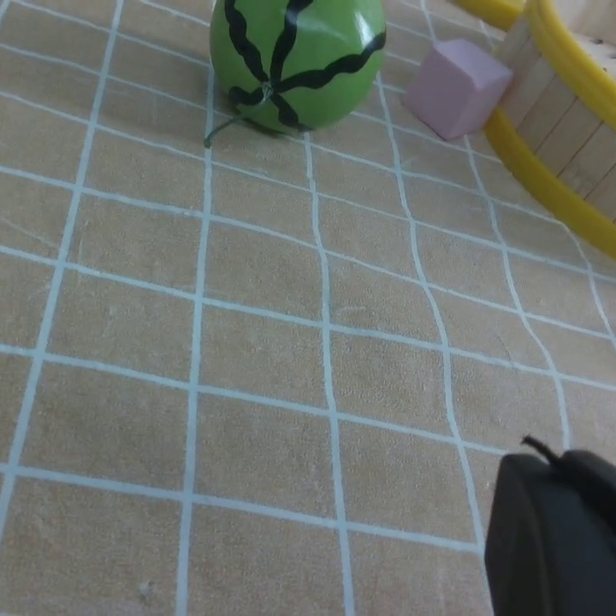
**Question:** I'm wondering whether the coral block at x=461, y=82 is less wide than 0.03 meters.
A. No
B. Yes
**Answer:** A.

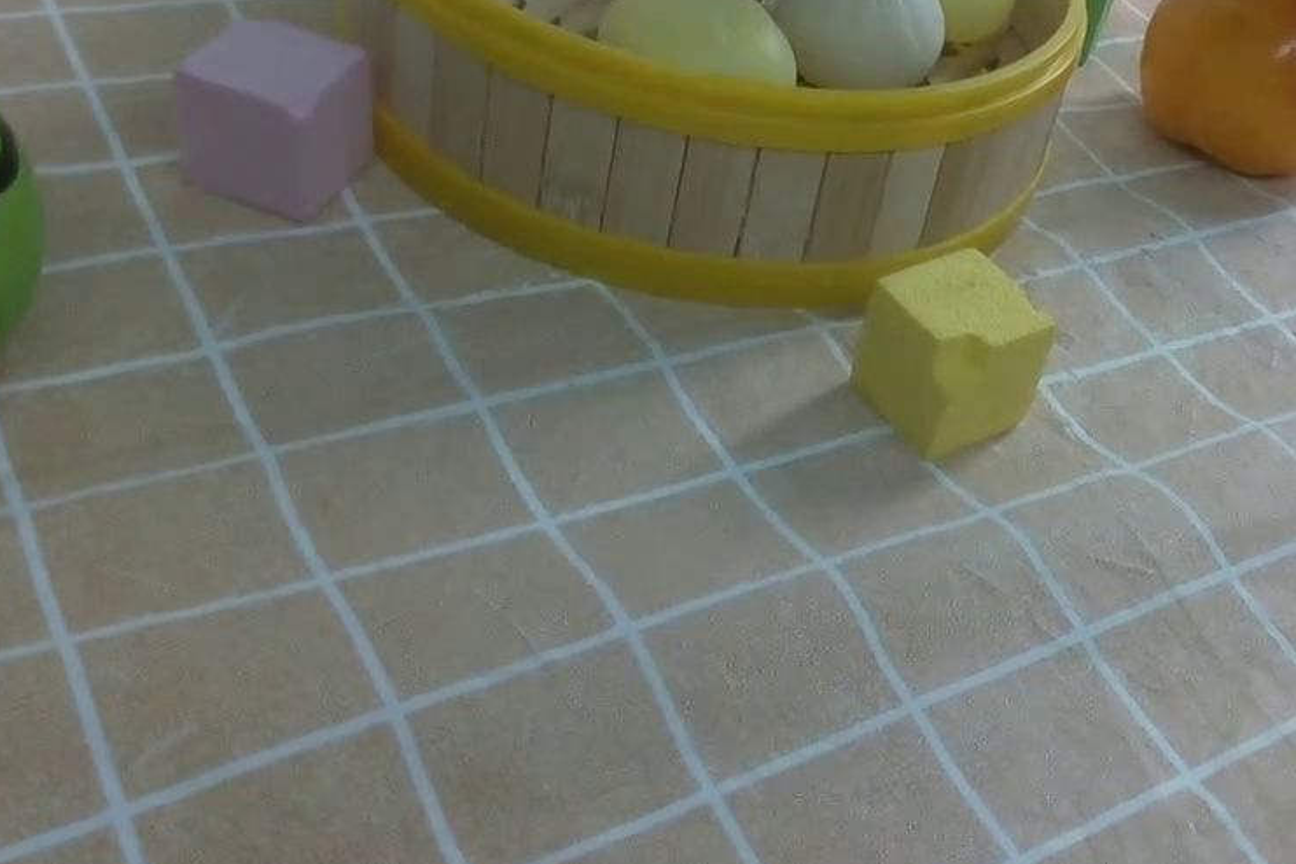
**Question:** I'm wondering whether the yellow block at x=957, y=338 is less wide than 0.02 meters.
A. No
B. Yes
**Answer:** A.

